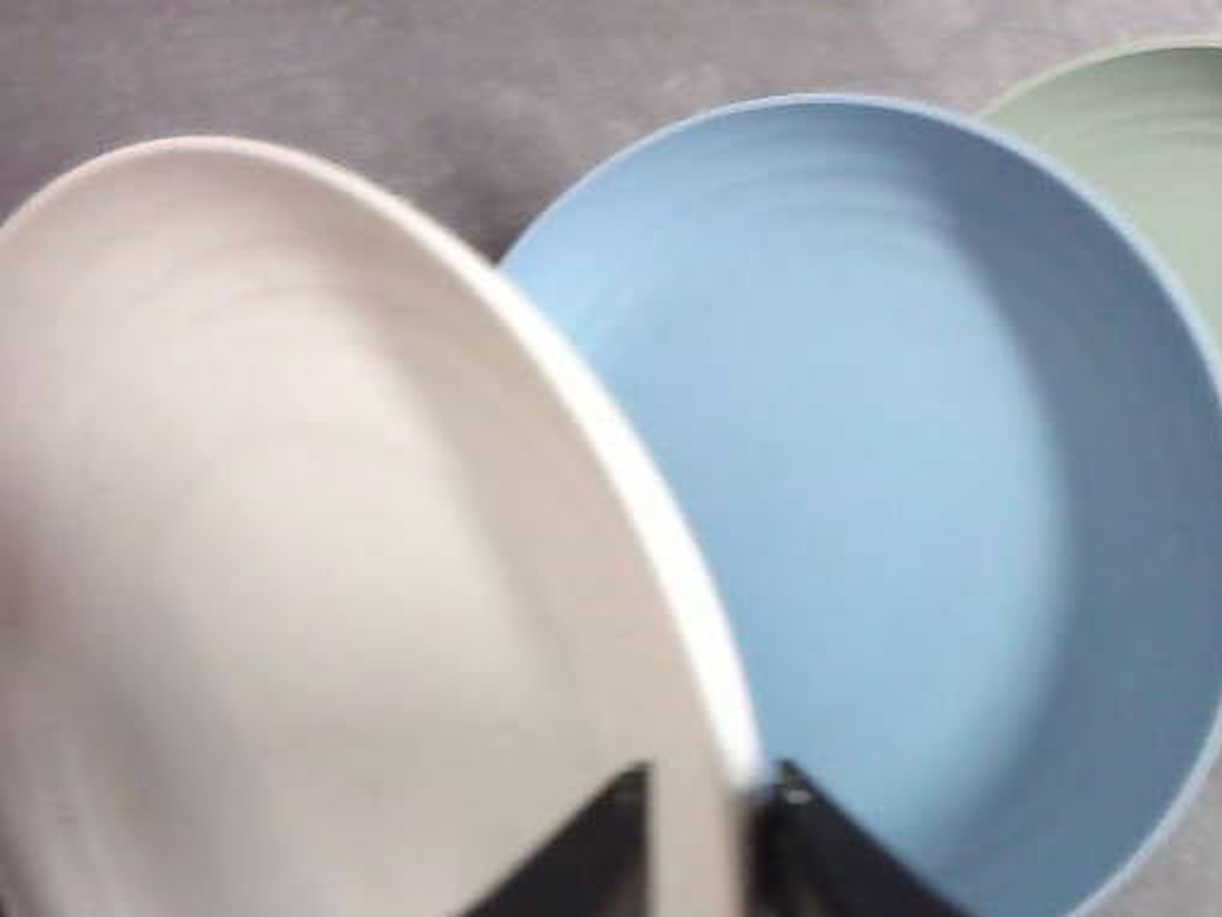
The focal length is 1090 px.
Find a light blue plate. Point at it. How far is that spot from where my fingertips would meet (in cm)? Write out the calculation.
Where the fingertips would meet: pixel (708, 798), depth ≈ 13.3 cm
Light blue plate: pixel (927, 406), depth ≈ 24.6 cm
Forward = object depth − fingertip depth = 24.6 − 13.3 = 11.3 cm
Right of the fingertips ≈ 4.9 cm
Down from the fingertips ≈ -6.6 cm
Total distance = √(forward² + right² + down²) = √(11.3² + 4.9² + (-6.6)²) = 14.0 cm
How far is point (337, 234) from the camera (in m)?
0.153
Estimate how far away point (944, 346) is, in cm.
24.2
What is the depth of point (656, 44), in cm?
46.7
